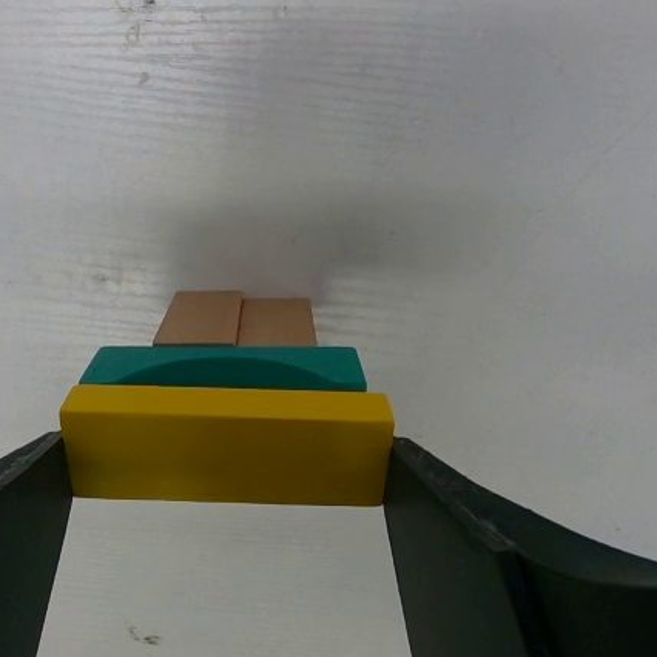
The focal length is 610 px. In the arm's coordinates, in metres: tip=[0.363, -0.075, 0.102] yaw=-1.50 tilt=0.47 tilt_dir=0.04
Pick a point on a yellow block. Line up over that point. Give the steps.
Yellow block: pixel (139, 440)
Spot straight below the gripper: (229, 448)
Error right in the image ≈ -0.021 m
Error up in the image ≈ 0.007 m
Image right, in the arm's axes = (cos(yaw), sin(yaw)) = (cos(-1.50), sin(-1.50)) = (0.071, -0.997)
Image up, in the arm's axes = (-sin(yaw), cos(yaw)) = (0.997, 0.071)
Move = error right * image right + error up * image up = -0.021 * (0.071, -0.997) + 0.007 * (0.997, 0.071) = (0.005, 0.021) m
Target = tip + move = (0.363, -0.075) + (0.005, 0.021) = (0.368, -0.054) m
Distance to move = sqrt(0.005^2 + 0.021^2) = 0.022 m
Already lined up (within 0.02 m)? 0.022 >= 0.02, so no
